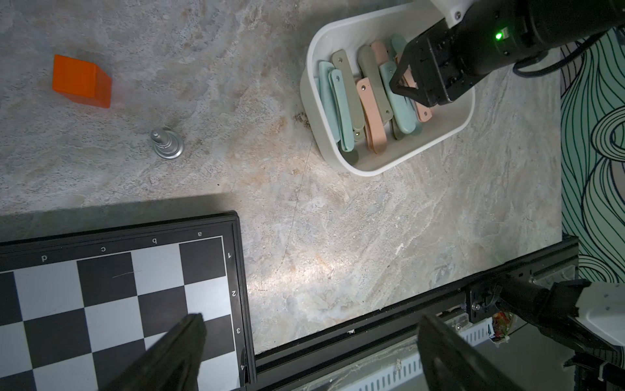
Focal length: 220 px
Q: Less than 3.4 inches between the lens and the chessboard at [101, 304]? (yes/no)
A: No
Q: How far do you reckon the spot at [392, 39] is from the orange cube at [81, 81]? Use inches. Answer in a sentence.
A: The distance is about 14.5 inches.
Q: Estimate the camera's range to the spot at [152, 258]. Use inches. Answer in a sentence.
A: Its depth is about 8.1 inches.
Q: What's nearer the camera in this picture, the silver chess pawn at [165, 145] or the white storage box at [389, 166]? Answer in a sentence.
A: The closer one is the silver chess pawn.
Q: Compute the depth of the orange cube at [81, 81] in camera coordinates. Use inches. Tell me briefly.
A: 7.5 inches.
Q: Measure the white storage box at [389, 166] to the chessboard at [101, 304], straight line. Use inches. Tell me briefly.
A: Close to 12.5 inches.
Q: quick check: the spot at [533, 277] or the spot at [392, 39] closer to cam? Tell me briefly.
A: The spot at [392, 39], by the look of it.
